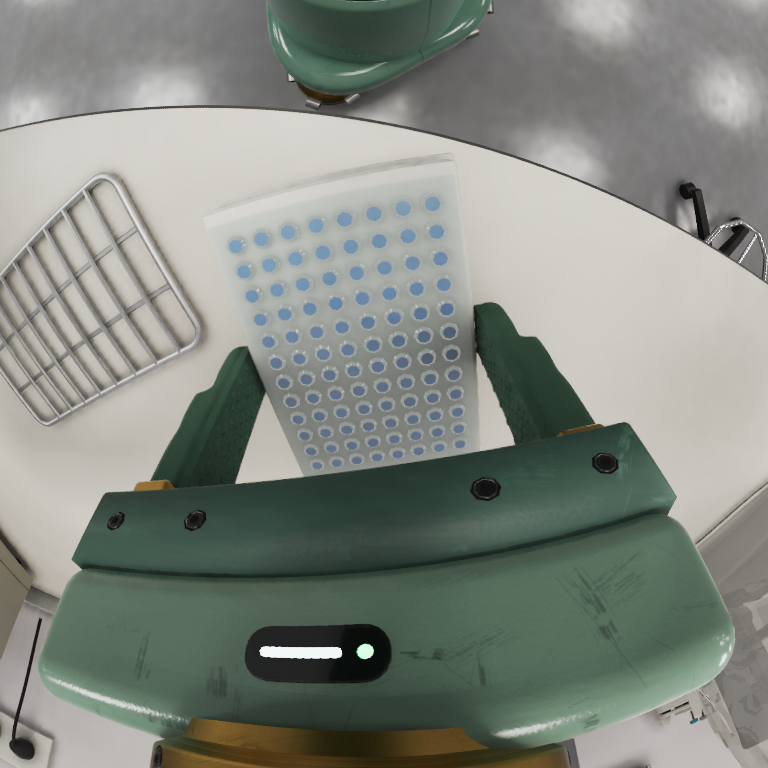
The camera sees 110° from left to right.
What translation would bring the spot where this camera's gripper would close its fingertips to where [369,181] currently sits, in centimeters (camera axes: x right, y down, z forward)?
(0.3, -4.6, -4.3)

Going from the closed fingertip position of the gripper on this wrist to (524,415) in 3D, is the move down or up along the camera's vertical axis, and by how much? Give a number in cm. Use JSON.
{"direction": "down", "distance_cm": 2.2}

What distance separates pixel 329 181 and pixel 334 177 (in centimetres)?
1.1

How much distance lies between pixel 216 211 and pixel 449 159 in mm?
77

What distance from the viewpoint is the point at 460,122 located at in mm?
864

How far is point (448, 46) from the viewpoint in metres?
0.579

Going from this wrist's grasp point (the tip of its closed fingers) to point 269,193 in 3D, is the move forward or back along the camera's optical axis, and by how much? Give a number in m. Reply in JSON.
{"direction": "back", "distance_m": 0.033}

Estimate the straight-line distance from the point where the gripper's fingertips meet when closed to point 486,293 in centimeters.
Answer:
8.3

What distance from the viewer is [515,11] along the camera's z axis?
2.196ft

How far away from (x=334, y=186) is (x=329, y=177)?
0.039ft

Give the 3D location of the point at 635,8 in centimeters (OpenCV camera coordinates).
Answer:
(72.1, -107.7, 60.5)

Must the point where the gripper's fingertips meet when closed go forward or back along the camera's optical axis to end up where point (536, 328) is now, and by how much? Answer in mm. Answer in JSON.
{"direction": "forward", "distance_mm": 59}

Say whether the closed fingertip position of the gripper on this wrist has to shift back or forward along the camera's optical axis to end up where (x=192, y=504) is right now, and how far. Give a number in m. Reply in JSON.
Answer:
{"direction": "back", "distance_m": 0.085}

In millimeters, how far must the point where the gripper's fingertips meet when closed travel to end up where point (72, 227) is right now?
177

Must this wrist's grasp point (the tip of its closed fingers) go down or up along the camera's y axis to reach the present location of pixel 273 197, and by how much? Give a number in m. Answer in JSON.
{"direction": "up", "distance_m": 0.043}

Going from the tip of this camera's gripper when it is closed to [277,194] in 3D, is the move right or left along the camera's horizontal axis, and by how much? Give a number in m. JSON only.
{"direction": "left", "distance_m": 0.025}

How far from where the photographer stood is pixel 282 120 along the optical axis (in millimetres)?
146

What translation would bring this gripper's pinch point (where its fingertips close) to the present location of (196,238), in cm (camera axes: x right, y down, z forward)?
(-8.6, -5.8, 2.3)

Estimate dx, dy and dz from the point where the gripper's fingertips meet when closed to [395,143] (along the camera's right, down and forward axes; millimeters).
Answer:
(13, -92, 3)

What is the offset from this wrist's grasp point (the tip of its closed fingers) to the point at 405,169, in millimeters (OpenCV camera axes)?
(14, -49, -45)
